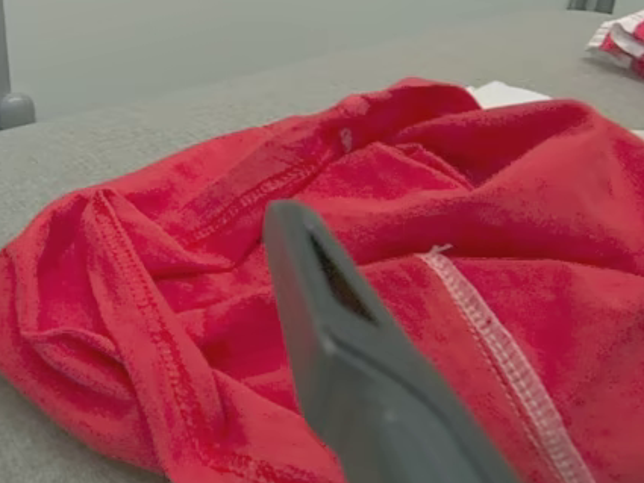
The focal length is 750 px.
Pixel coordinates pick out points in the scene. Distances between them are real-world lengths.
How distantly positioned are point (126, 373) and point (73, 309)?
0.028 metres

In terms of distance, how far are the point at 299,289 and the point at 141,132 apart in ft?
1.109

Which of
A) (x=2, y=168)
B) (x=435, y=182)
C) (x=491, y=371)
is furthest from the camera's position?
(x=2, y=168)

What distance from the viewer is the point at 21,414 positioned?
232mm

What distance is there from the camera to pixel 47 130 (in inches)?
16.08

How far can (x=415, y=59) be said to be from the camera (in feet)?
1.788

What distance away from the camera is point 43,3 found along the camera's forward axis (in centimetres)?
66.0

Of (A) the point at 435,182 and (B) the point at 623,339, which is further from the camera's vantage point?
(A) the point at 435,182

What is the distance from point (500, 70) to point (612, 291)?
0.335 m

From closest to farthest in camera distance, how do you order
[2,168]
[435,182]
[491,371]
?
[491,371]
[435,182]
[2,168]

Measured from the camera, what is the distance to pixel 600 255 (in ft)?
0.752

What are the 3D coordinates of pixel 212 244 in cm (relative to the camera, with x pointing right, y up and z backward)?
(-3.7, -0.1, -26.2)

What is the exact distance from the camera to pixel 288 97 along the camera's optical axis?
46.2cm

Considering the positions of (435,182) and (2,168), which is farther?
(2,168)

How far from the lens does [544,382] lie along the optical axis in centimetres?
20.9

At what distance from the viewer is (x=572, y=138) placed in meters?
0.246

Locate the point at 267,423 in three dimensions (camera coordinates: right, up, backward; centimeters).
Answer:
(-1.5, -4.7, -20.7)

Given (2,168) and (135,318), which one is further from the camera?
(2,168)

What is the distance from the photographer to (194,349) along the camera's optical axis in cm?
22.0

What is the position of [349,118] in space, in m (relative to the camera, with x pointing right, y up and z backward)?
(0.009, 0.042, -0.264)

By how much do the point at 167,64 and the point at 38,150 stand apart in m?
0.433

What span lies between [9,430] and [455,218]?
14.7cm

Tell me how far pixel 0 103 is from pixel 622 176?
1.980 feet
